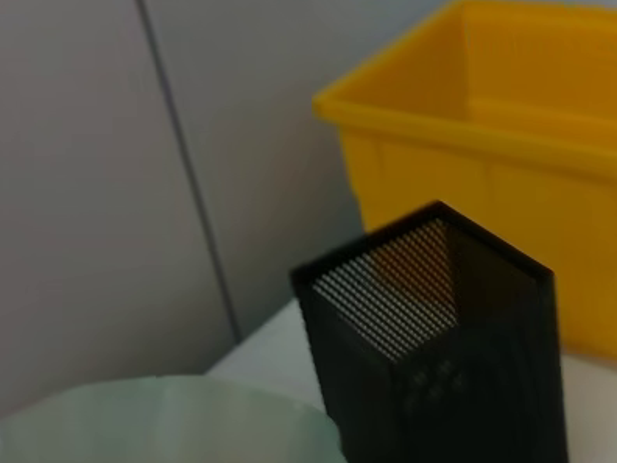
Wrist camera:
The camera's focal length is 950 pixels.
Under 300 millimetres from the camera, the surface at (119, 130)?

No

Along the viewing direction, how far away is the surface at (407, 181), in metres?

0.460 metres

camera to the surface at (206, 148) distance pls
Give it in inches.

20.2 inches

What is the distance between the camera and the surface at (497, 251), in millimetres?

357 millimetres

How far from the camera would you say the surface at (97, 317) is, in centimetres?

47.6 centimetres

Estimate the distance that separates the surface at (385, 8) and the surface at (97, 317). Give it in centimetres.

30.7 centimetres

